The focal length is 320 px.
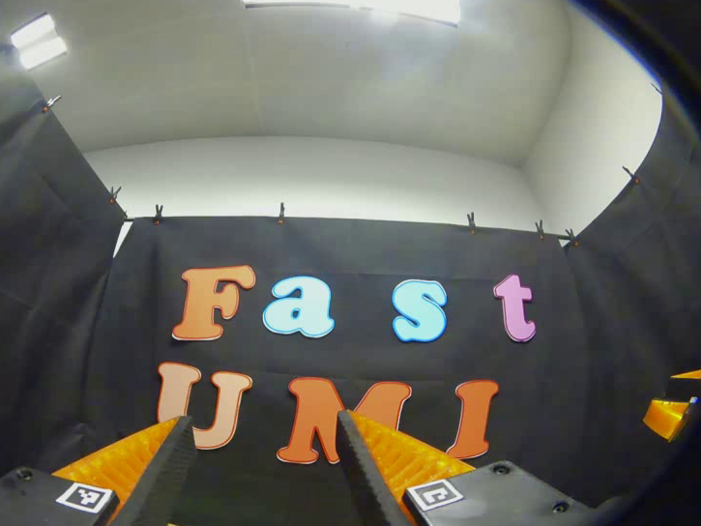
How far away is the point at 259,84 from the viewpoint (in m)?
1.581

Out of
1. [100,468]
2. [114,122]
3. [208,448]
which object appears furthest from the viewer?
[114,122]

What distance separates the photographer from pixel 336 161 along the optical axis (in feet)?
6.090

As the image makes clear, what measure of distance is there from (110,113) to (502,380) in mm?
2750

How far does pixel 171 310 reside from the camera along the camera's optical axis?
2.619 ft

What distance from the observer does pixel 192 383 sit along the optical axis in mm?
707

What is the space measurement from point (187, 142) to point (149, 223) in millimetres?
1364

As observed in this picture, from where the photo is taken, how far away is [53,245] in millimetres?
605

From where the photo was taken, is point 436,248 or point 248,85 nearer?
point 436,248

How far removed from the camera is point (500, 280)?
897 millimetres

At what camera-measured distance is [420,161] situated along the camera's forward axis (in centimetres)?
193.2

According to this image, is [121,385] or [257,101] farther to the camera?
[257,101]

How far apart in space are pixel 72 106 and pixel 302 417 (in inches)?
103.13

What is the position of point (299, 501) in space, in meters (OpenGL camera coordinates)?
(-0.068, -0.710, -0.571)

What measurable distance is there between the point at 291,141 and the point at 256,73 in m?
0.603

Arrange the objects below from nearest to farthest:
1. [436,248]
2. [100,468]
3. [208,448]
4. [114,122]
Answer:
[100,468]
[208,448]
[436,248]
[114,122]

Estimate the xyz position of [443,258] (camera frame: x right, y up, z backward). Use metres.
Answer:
(0.294, 0.017, -0.932)

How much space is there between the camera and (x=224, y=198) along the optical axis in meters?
1.639

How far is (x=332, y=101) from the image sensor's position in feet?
5.727

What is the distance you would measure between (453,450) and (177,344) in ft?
2.873

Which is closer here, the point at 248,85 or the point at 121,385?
the point at 121,385

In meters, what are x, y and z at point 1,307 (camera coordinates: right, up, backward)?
(-0.864, -0.125, -0.378)

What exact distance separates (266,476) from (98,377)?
2.084 ft
